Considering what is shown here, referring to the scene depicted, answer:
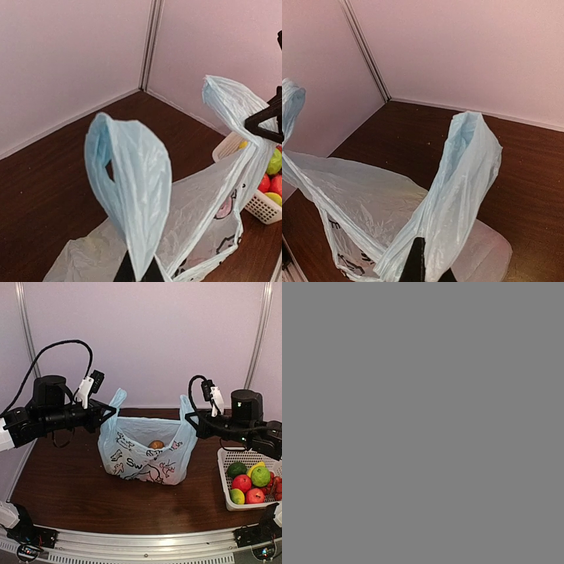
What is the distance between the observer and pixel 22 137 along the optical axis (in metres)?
0.582

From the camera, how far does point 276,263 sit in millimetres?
398

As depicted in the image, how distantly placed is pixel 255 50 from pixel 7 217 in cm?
82.0

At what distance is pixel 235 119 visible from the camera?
0.766 feet

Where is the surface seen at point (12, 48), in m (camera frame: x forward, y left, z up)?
(0.434, 0.303, 0.221)

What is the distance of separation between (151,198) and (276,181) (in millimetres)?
554

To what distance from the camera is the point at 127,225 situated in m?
0.080

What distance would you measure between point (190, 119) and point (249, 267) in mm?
534

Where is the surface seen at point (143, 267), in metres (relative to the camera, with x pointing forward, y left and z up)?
(0.073, -0.001, -0.047)

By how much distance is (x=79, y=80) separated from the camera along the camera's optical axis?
2.150 feet

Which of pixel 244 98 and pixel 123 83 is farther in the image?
pixel 123 83

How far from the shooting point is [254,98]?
236 mm

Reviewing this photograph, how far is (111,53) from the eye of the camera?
27.64 inches

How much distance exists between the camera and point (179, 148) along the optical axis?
0.659 m

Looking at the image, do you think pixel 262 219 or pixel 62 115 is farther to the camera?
pixel 62 115

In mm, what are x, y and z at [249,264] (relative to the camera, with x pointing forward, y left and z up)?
(397, -241, -272)

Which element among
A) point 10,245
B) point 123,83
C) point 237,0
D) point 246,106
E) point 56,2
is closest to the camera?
point 246,106

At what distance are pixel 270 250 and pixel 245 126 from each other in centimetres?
39.0

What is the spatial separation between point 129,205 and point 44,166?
0.516 metres

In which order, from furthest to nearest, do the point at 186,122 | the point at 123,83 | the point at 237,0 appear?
the point at 123,83 > the point at 186,122 > the point at 237,0

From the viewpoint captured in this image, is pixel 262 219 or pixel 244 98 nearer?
pixel 244 98

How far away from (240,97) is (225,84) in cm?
2.3

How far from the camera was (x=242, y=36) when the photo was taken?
0.605 m
